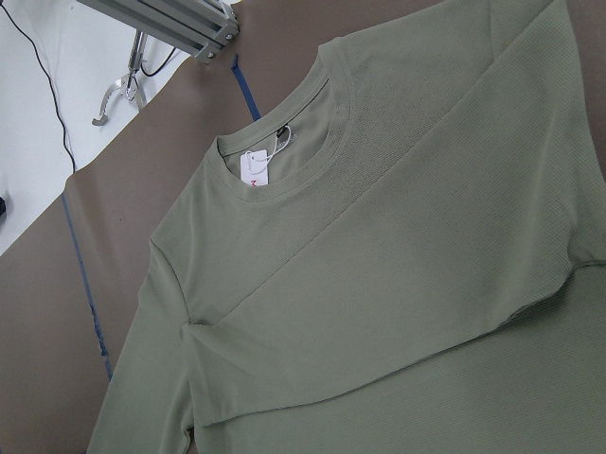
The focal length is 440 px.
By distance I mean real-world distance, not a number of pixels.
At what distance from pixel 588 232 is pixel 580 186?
3.4 cm

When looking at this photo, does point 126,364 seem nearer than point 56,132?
Yes

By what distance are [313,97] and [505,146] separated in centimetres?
19.9

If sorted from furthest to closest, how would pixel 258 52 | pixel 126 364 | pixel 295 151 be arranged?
pixel 126 364 → pixel 258 52 → pixel 295 151

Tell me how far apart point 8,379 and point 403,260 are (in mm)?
802

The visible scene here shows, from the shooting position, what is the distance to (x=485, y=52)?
370 millimetres

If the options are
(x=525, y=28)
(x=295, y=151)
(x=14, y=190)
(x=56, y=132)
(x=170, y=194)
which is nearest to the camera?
(x=525, y=28)

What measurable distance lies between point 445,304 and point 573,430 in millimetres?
128

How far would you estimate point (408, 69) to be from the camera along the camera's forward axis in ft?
1.330

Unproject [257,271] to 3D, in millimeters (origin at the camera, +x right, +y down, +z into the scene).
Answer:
(-53, 52, 495)

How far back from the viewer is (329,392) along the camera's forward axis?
1.438 feet

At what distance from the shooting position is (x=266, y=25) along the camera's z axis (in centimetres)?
49.8

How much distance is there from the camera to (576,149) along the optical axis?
33.1 centimetres

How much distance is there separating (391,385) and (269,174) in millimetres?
252

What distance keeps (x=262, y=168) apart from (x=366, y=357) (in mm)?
231

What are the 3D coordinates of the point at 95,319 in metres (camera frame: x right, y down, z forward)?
(-0.318, 0.143, 0.665)

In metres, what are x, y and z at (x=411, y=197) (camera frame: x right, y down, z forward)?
(0.098, -0.026, 0.399)

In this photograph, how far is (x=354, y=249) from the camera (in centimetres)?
42.8

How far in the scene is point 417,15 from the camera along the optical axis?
40.3 cm

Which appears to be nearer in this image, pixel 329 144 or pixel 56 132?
pixel 329 144

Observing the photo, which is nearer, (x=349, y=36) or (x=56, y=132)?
(x=349, y=36)

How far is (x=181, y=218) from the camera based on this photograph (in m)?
0.566

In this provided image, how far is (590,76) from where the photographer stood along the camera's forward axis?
328 millimetres
